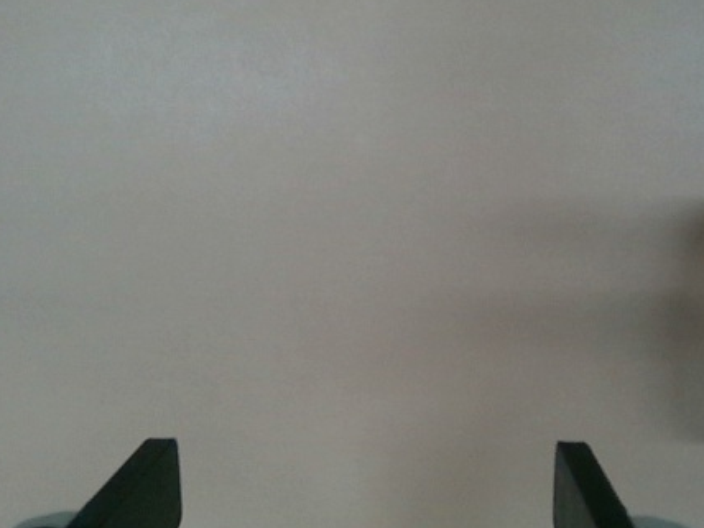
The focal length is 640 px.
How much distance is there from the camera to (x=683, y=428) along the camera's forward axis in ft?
2.058

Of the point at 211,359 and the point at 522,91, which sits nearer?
the point at 522,91

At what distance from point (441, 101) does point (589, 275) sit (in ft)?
0.729

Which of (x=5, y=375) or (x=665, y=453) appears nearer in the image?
(x=665, y=453)

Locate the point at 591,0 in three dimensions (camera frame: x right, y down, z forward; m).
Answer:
(0.221, -0.243, 0.560)

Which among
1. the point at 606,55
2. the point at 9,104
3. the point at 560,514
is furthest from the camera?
the point at 9,104

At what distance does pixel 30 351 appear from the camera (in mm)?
676

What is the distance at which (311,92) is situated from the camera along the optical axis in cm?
60.1

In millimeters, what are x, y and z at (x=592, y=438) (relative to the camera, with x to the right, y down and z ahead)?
(246, 178, 638)

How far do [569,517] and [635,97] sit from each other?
53.3 cm

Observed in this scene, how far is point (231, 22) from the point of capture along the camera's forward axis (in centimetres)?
59.6

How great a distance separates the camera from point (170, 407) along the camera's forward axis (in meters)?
0.674

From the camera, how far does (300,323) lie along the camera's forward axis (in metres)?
0.644

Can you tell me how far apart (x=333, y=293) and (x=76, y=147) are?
0.934 ft

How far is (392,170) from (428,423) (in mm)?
259

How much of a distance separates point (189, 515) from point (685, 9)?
2.311 feet

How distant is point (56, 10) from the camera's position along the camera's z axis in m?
0.609

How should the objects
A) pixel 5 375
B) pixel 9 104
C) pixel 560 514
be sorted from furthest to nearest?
pixel 5 375 → pixel 9 104 → pixel 560 514

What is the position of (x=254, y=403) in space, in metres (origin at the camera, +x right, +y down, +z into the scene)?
(-0.098, 0.141, 0.664)

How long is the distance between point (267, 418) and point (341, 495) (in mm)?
113

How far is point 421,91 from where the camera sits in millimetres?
591

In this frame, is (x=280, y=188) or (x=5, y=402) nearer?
(x=280, y=188)

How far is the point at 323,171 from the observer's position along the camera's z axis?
0.614 m
